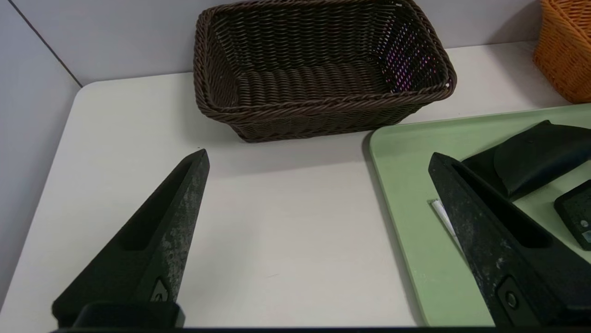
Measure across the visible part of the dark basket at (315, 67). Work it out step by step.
Real size ≈ 29.9 cm
Opposite edges: (194, 76), (446, 54)
Apparent size = √((446 - 194)² + (76 - 54)²) = 253 px
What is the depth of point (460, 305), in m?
0.303
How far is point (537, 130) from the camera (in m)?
0.385
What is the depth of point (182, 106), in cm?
45.3
